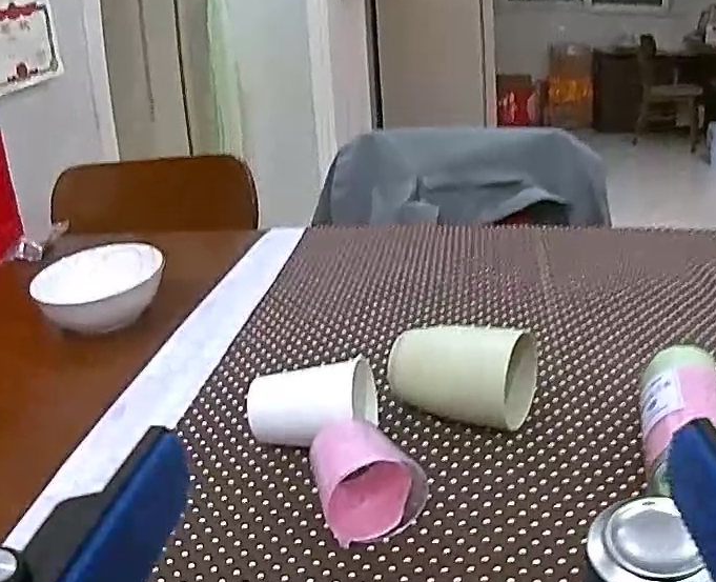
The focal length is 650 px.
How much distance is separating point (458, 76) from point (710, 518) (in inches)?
158.32

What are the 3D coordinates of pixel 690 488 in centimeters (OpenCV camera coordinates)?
(5.7, 3.6, 9.9)

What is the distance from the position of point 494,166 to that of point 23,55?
1054 millimetres

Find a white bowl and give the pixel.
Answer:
[97, 287]

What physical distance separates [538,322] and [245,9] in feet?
6.95

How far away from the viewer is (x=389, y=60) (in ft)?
12.71

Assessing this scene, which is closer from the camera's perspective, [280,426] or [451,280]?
[280,426]

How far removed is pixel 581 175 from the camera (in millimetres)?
1077

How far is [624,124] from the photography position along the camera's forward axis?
14.285ft

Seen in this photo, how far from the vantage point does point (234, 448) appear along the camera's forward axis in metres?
0.51

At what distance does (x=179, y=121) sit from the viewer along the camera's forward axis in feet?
8.10

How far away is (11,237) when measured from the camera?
0.98 m

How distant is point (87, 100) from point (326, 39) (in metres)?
1.17

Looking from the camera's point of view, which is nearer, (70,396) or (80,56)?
(70,396)

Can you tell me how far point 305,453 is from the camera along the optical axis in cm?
49.6

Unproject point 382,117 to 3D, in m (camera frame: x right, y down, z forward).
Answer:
(0.146, -1.110, 4.048)

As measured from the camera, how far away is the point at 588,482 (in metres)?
0.43

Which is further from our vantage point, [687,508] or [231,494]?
[231,494]
